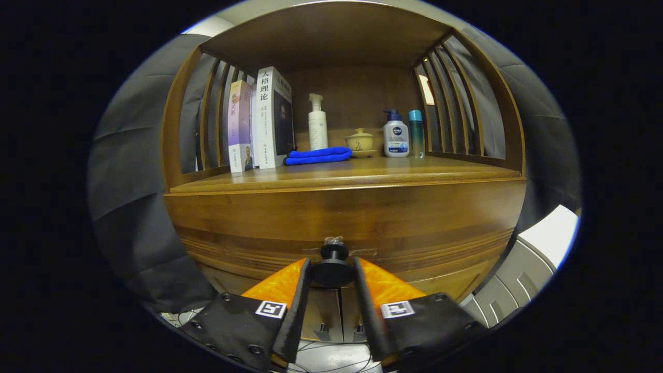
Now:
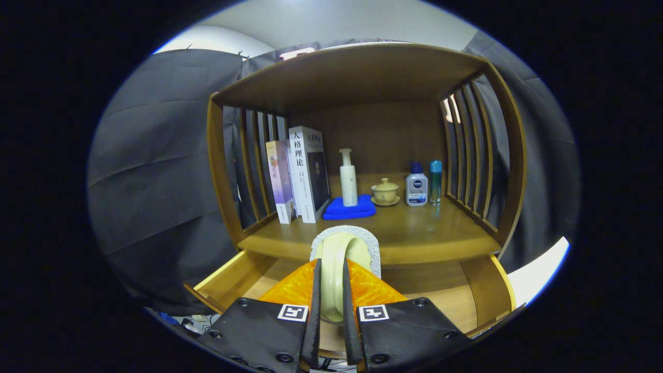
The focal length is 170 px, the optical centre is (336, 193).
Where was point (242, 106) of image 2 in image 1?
[218, 56]
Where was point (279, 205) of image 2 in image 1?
[233, 147]
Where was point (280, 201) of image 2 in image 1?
[235, 142]
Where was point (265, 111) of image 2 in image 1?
[239, 67]
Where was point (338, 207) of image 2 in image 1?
[305, 152]
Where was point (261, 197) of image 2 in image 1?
[214, 145]
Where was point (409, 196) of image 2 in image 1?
[388, 144]
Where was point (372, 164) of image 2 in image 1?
[344, 119]
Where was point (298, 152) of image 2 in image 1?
[264, 87]
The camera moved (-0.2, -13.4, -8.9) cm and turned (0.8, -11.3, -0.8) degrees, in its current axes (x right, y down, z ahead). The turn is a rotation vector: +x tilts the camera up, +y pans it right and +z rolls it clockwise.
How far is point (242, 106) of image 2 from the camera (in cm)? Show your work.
Match in image 1: (218, 56)
Lens distortion: too large to triangulate
Estimated depth ≈ 33.1 cm
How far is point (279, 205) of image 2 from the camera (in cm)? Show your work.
Match in image 1: (233, 147)
Lens distortion: too large to triangulate
Estimated depth ≈ 40.8 cm
